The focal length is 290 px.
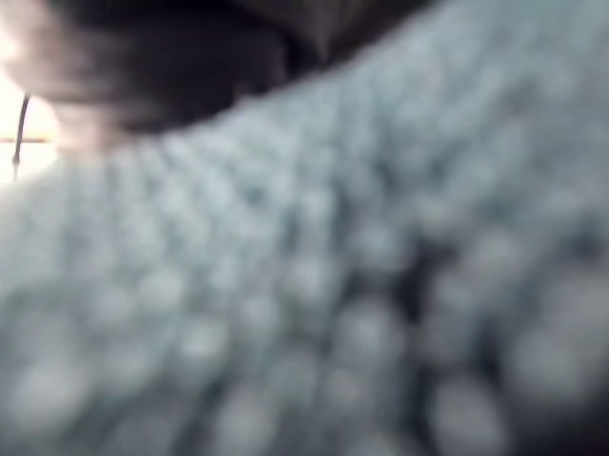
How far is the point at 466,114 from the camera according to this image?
0.088 feet

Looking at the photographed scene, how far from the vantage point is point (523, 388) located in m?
0.020

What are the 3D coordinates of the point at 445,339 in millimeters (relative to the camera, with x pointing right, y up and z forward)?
(11, -8, 22)

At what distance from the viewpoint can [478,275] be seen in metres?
0.022

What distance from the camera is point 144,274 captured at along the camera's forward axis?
0.029 m

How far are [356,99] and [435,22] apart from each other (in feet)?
0.034

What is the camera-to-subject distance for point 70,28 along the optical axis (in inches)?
2.00

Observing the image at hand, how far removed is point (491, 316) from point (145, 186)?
0.036m

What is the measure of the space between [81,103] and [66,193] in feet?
0.133

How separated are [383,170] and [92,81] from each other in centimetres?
6.1

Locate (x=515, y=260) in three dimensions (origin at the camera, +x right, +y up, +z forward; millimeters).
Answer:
(16, -2, 21)

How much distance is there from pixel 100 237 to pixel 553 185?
0.139 ft

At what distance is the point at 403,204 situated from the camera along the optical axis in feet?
0.090

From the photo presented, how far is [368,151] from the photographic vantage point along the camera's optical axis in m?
0.030

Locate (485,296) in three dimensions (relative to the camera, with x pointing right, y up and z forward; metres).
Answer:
(0.015, -0.004, 0.022)

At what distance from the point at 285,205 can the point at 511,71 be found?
0.90 inches

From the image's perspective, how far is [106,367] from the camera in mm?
23

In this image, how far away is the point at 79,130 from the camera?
0.063 m
